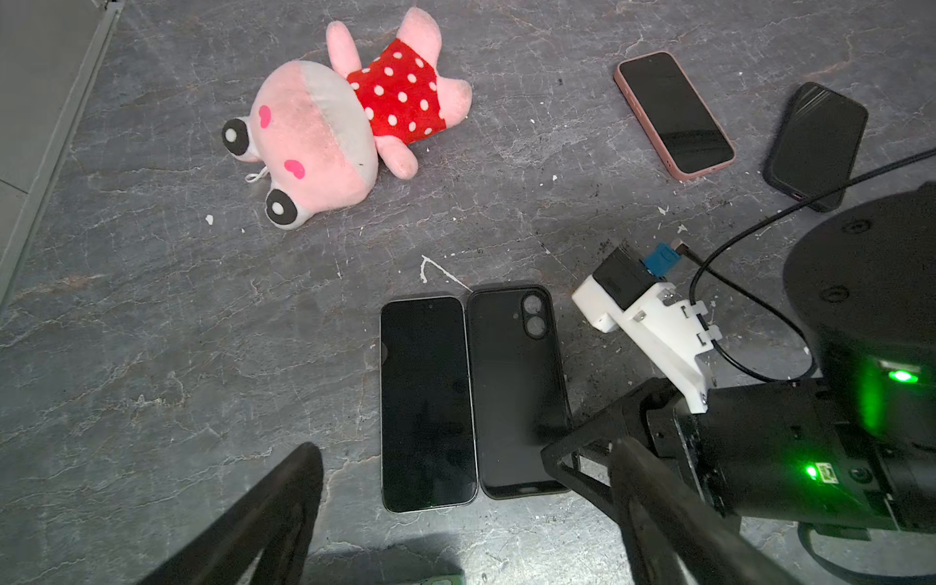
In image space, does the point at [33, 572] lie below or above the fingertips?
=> Below
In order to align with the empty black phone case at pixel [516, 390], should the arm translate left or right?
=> Right!
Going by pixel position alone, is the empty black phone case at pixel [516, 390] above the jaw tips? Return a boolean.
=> True
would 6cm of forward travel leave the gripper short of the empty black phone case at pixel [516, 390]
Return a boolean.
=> true
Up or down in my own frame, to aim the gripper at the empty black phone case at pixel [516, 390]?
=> Down
